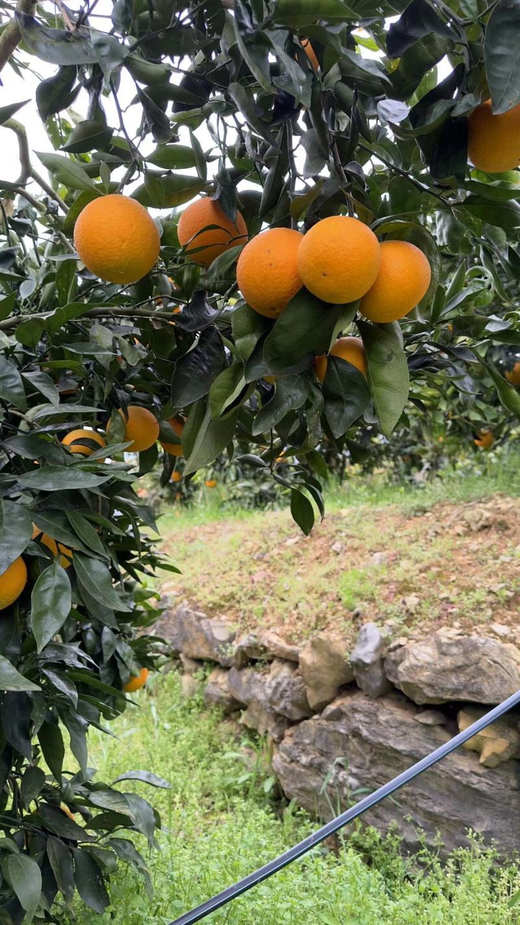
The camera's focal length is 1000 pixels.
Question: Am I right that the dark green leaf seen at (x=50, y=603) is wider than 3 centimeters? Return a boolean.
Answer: True

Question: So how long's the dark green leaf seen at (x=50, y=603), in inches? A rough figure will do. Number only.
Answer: 4

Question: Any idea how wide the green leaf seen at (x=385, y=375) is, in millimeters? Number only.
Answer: 40

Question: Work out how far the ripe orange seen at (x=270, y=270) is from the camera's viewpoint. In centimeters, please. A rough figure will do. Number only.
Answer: 93

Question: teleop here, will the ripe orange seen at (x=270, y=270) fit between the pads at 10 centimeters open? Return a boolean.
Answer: True

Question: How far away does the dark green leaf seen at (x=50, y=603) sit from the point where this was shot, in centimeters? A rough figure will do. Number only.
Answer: 107

